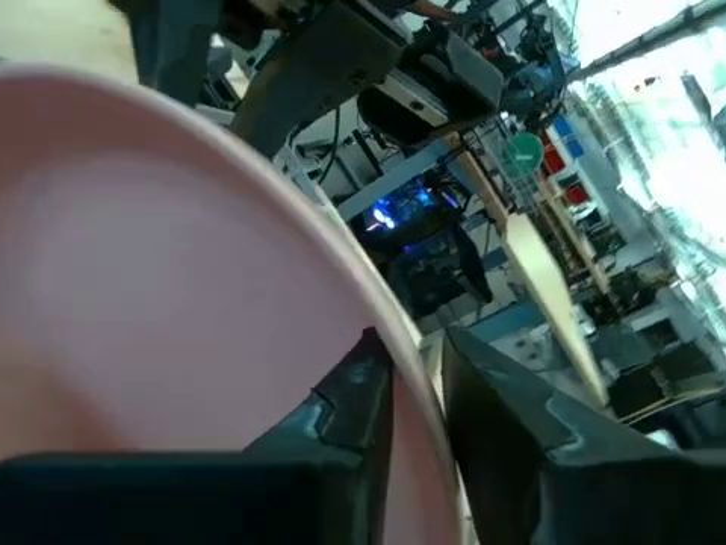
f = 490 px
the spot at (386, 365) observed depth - 89 millimetres
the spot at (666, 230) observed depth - 4845 millimetres
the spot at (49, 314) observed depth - 175 millimetres
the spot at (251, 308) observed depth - 146 millimetres
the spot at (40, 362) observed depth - 182 millimetres
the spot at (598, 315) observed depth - 4914 millimetres
